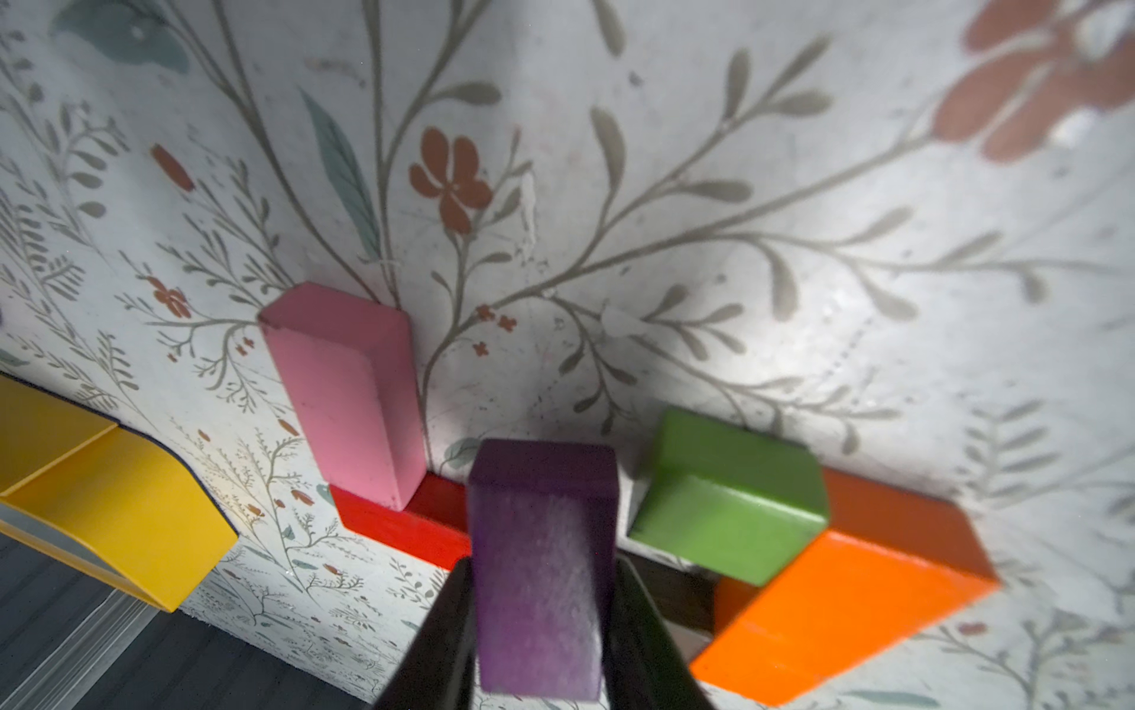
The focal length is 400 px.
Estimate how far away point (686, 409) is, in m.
0.085
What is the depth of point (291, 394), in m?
0.099
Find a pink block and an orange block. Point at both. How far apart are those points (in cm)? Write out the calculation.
Pink block: pixel (337, 338), depth ≈ 8.4 cm
Orange block: pixel (896, 565), depth ≈ 7.4 cm
Offset across the image ≈ 11.6 cm
Depth offset = 8.4 − 7.4 = 1.0 cm
Total distance = √(offset across the image² + depth offset²) = √(11.6² + 1.0²) = 11.6 cm
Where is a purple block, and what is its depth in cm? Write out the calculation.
Pixel: (541, 486)
Edges: (473, 565), (613, 574)
Apparent size = √((613 − 473)² + (574 − 565)²) = 140 px
Real size ≈ 2.8 cm
Distance from the camera = focal length × real size / apparent size = 400 × 2.8 / 140 = 8.0 cm
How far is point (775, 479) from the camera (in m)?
0.075
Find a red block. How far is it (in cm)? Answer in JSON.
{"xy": [427, 531], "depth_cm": 12.5}
